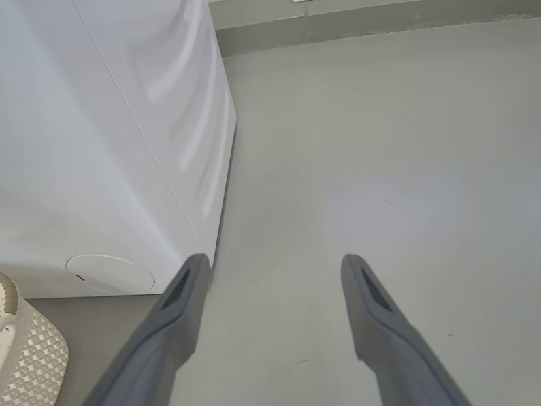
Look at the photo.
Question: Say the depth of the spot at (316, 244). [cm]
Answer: It's about 49.6 cm away.

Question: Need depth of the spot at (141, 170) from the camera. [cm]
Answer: 30.8 cm or so.

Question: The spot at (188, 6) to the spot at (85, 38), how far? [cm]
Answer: Just about 27.3 cm.

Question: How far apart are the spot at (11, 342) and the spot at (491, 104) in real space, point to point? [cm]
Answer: It's about 84.7 cm.

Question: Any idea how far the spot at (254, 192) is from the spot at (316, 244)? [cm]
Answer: They're about 15.9 cm apart.

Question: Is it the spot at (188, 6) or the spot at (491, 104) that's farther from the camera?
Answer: The spot at (491, 104), by depth.

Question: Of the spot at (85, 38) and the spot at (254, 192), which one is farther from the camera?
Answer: It would be the spot at (254, 192).

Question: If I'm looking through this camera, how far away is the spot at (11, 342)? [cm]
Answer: Maybe 33.1 cm.

